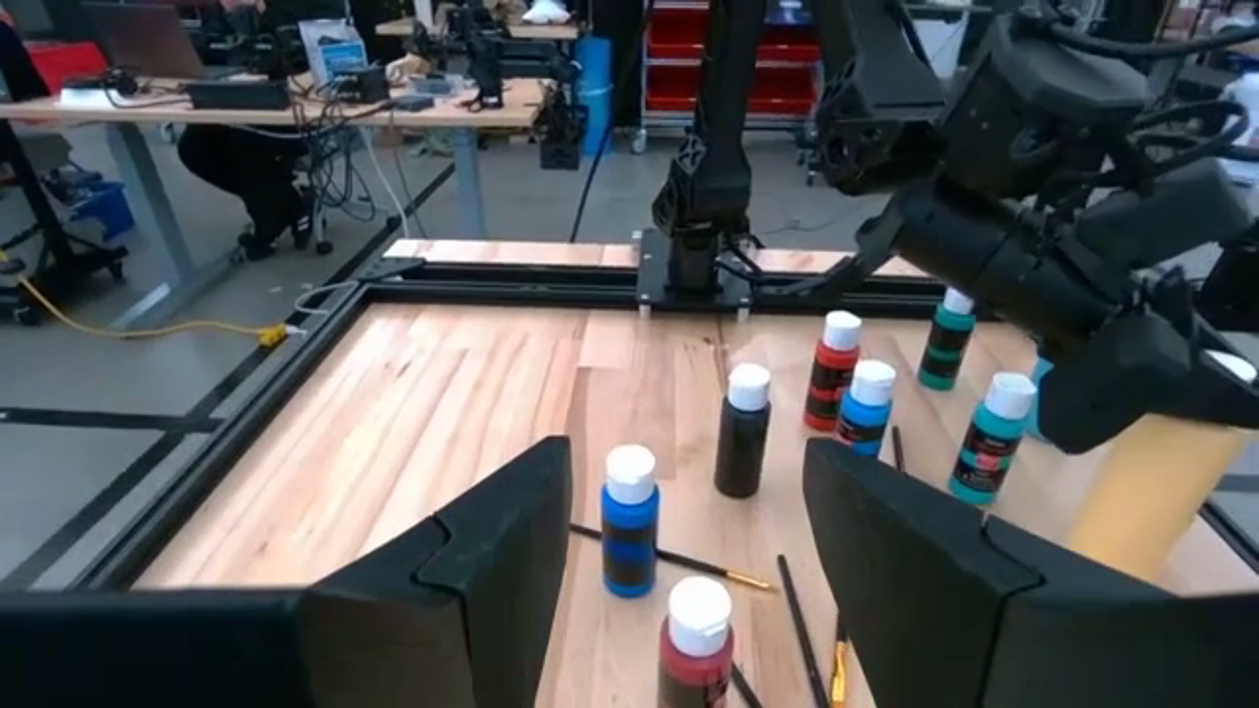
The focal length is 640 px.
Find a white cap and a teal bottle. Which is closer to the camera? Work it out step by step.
White cap: pixel (701, 606), depth ≈ 27.4 cm
Teal bottle: pixel (947, 351), depth ≈ 56.8 cm
Compare the depths: 27.4 < 56.8
Closer: white cap
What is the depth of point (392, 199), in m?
3.304
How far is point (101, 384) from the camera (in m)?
2.012
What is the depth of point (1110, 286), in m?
0.317
